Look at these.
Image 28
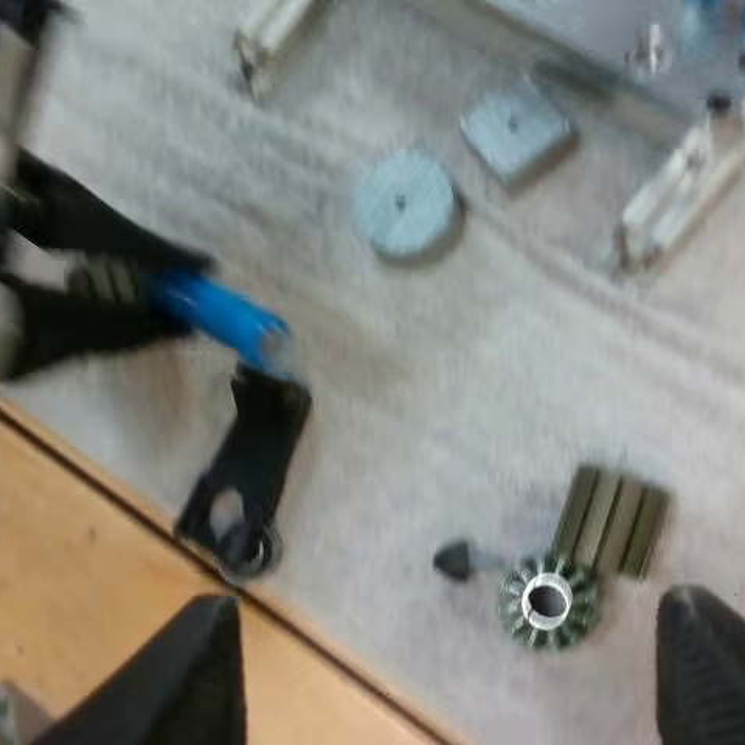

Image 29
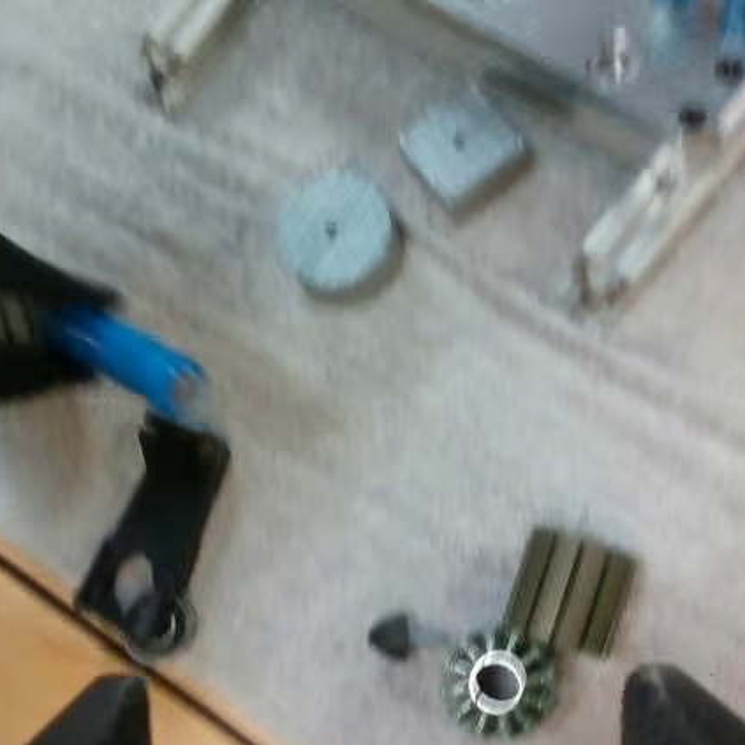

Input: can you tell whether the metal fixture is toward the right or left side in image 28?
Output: right
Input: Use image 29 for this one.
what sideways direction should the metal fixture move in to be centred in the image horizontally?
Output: left
